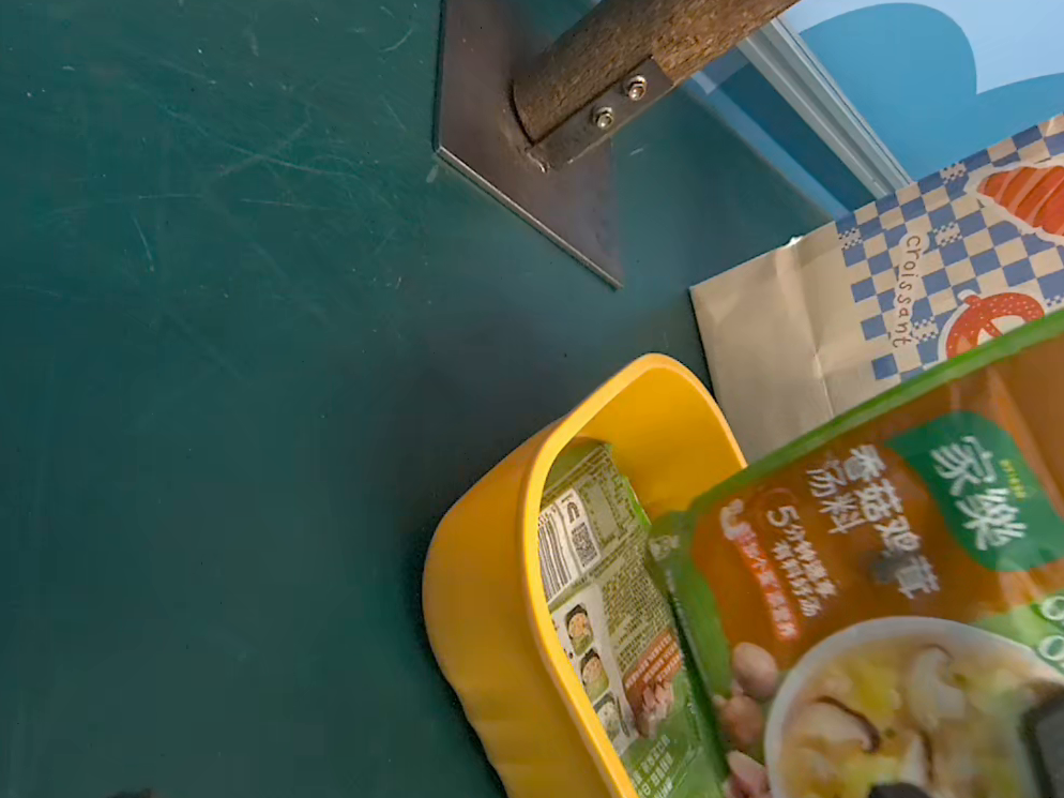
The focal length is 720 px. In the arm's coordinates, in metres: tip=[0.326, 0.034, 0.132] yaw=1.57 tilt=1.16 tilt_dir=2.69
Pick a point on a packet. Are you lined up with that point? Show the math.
Packet: at (951, 561)
Spot straight below the gripper: (159, 794)
Gap right in the picture ≈ 0.191 m
Gap up in the picture ≈ 0.063 m
Picture right, in the arm's axes = (cos(yaw), sin(yaw)) = (cos(1.57), sin(1.57)) = (0.001, 1.000)
Picture up, in the arm's axes = (-sin(yaw), cos(yaw)) = (-1.000, 0.001)
Move = gap right × picture right + gap up × picture up = 0.191 × (0.001, 1.000) + 0.063 × (-1.000, 0.001) = (-0.063, 0.191) m
Target = tip + move = (0.326, 0.034) + (-0.063, 0.191) = (0.263, 0.225) m
Distance to move = √((-0.063)² + 0.191²) = 0.201 m
Lined up (within 0.02 m)? 0.201 ≥ 0.02, so no
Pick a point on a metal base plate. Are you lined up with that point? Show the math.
Metal base plate: at (486, 39)
Spot straight below the gripper: (159, 794)
Gap right in the picture ≈ 0.082 m
Gap up in the picture ≈ 0.314 m
Picture right, in the arm's axes = (cos(yaw), sin(yaw)) = (cos(1.57), sin(1.57)) = (0.001, 1.000)
Picture up, in the arm's axes = (-sin(yaw), cos(yaw)) = (-1.000, 0.001)
Move = gap right × picture right + gap up × picture up = 0.082 × (0.001, 1.000) + 0.314 × (-1.000, 0.001) = (-0.314, 0.082) m
Target = tip + move = (0.326, 0.034) + (-0.314, 0.082) = (0.012, 0.116) m
Distance to move = √((-0.314)² + 0.082²) = 0.325 m
Lined up (within 0.02 m)? 0.325 ≥ 0.02, so no
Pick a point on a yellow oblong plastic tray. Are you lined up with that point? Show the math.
Yellow oblong plastic tray: at (651, 409)
Spot straight below the gripper: (159, 794)
Gap right in the picture ≈ 0.153 m
Gap up in the picture ≈ 0.132 m
Picture right, in the arm's axes = (cos(yaw), sin(yaw)) = (cos(1.57), sin(1.57)) = (0.001, 1.000)
Picture up, in the arm's axes = (-sin(yaw), cos(yaw)) = (-1.000, 0.001)
Move = gap right × picture right + gap up × picture up = 0.153 × (0.001, 1.000) + 0.132 × (-1.000, 0.001) = (-0.132, 0.153) m
Target = tip + move = (0.326, 0.034) + (-0.132, 0.153) = (0.194, 0.187) m
Distance to move = √((-0.132)² + 0.153²) = 0.202 m
Lined up (within 0.02 m)? 0.202 ≥ 0.02, so no
